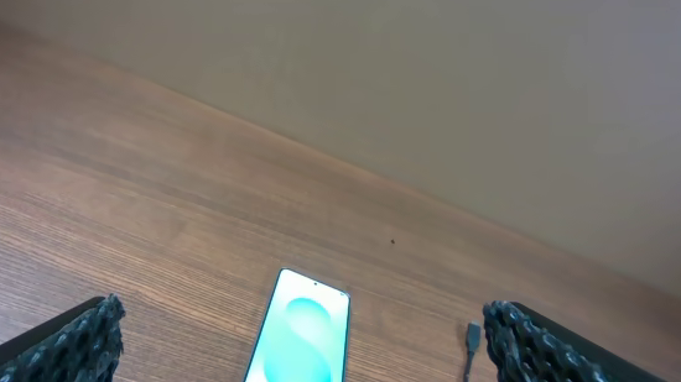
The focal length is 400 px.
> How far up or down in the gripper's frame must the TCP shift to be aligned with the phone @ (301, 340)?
17.4 cm down.
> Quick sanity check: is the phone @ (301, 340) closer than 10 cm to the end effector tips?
No.
